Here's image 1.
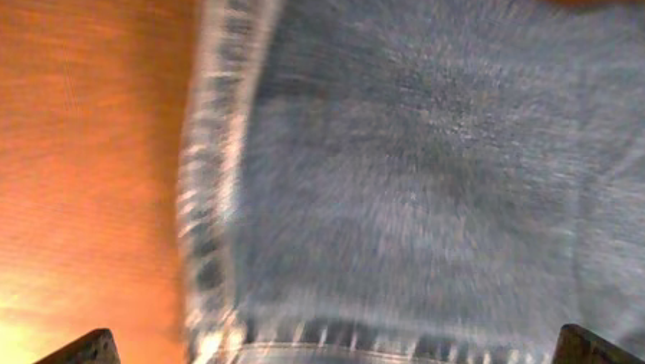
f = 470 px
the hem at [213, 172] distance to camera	0.170 meters
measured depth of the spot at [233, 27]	0.159 meters
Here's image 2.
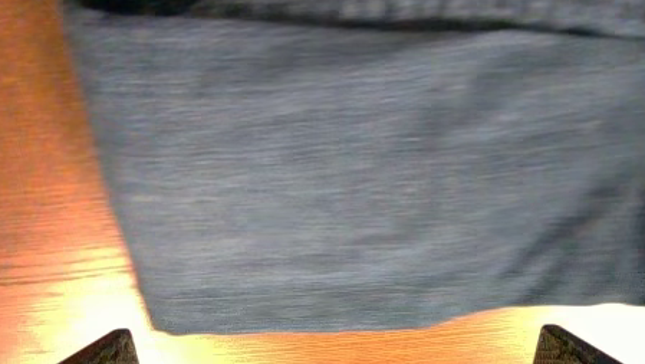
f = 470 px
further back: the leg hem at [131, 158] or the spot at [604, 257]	the spot at [604, 257]
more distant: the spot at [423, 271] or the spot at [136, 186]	the spot at [423, 271]
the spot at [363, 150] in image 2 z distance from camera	0.227 meters
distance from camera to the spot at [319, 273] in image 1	0.182 meters
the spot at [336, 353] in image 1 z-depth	0.191 meters
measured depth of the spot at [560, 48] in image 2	0.220 meters
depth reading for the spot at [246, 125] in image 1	0.167 meters
